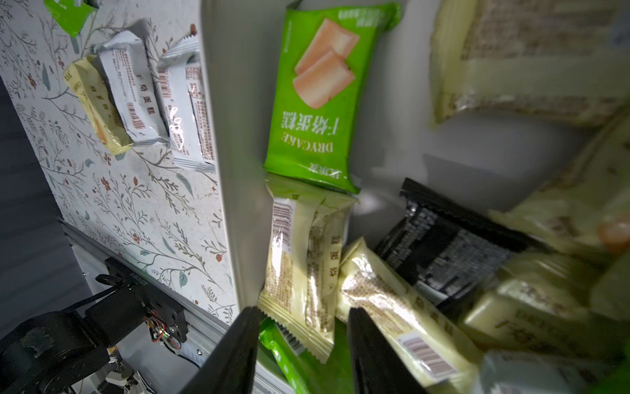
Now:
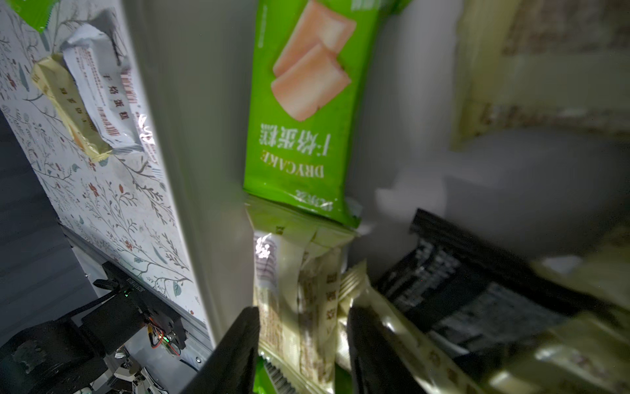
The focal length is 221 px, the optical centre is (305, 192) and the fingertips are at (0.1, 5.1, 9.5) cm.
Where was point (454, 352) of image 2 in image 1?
[435, 298]
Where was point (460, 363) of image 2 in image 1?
[441, 308]
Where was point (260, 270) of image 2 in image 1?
[276, 231]
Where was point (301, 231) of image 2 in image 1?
[312, 197]
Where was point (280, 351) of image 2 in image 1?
[288, 305]
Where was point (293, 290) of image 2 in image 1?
[304, 245]
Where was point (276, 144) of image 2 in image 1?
[294, 127]
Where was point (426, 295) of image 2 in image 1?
[412, 247]
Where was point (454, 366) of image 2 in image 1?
[435, 309]
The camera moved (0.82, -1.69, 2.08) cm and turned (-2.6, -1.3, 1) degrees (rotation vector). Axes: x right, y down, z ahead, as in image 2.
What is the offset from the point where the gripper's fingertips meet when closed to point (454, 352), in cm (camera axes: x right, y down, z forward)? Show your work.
Same point in image 1: (435, 298)
Lens distortion: small
Without the rotation = (435, 298) rotated by (2.6, 1.3, -1) degrees = (441, 285)
Shift in y = 285 - 352 = -67 px
Pixels from centre = 285 - 192 = 93 px
Depth = (focal length × move down - pixels from centre × move ahead) / shift = (221 × (-1.69) - 93 × 2.08) / (-67) = (-373.49 - 193.44) / (-67) = -566.93 / (-67) = 8.5 cm
Right of the camera ≈ 5.7 cm
Down from the camera ≈ 5.7 cm
From the fingertips = (right, down, depth) - fingertips = (5.7, 5.7, 8.5) - (0.1, 5.1, 9.5) = (5.6, 0.6, -1.0) cm
Would closing now pinch that exact spot? no
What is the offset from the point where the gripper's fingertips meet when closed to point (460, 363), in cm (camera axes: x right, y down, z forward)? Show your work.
Same point in image 1: (441, 308)
Lens distortion: small
Without the rotation = (441, 308) rotated by (2.6, 1.3, -1) degrees = (447, 295)
Shift in y = 295 - 363 = -68 px
Pixels from centre = 295 - 192 = 103 px
Depth = (focal length × move down - pixels from centre × move ahead) / shift = (221 × (-1.69) - 103 × 2.08) / (-68) = (-373.49 - 214.24) / (-68) = -587.73 / (-68) = 8.6 cm
Right of the camera ≈ 6.1 cm
Down from the camera ≈ 6.2 cm
From the fingertips = (right, down, depth) - fingertips = (6.1, 6.2, 8.6) - (0.1, 5.1, 9.5) = (6.0, 1.1, -0.9) cm
Would closing now pinch that exact spot? no
